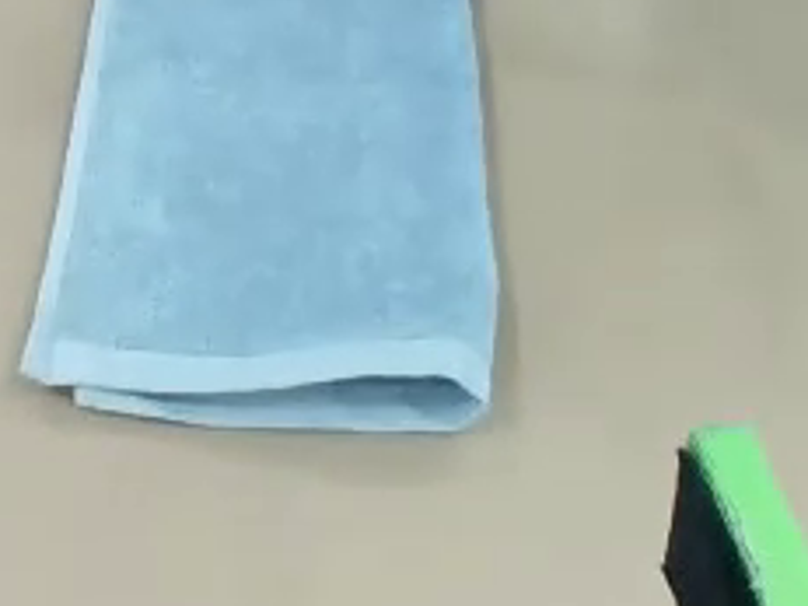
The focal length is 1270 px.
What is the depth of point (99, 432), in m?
0.456
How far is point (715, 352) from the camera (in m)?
0.496
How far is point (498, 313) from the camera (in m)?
0.502
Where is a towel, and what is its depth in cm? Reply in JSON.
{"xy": [267, 257], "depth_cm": 50.6}
